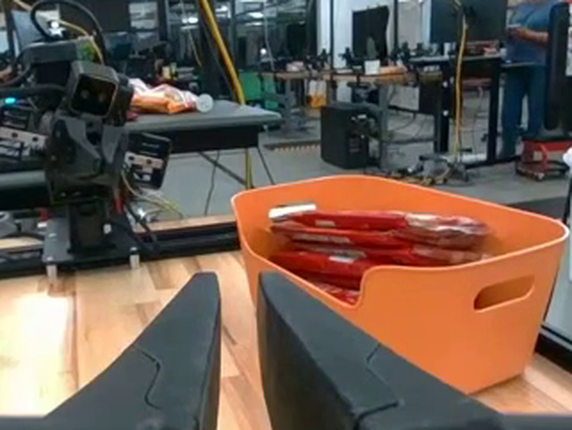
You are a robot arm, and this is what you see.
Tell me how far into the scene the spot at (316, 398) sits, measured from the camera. I'd say 7.6 cm.
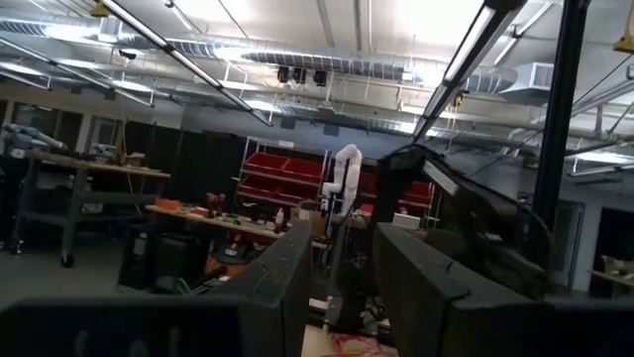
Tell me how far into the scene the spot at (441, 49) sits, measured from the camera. I'd say 345.6 cm.
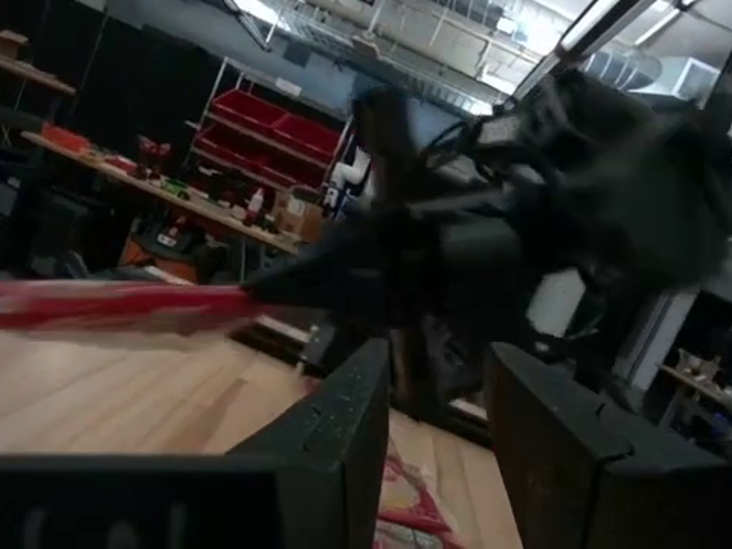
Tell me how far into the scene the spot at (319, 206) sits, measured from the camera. I'd say 328.4 cm.
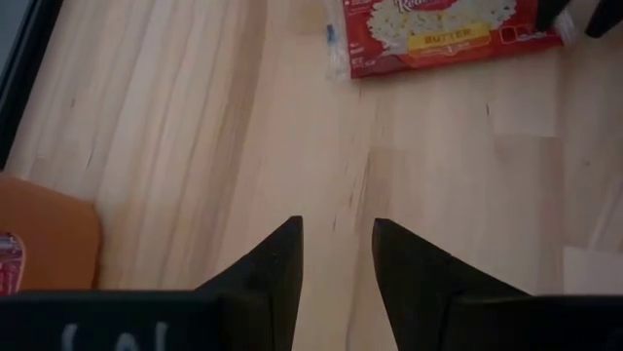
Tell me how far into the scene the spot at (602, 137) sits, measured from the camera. I'd say 24.4 cm.
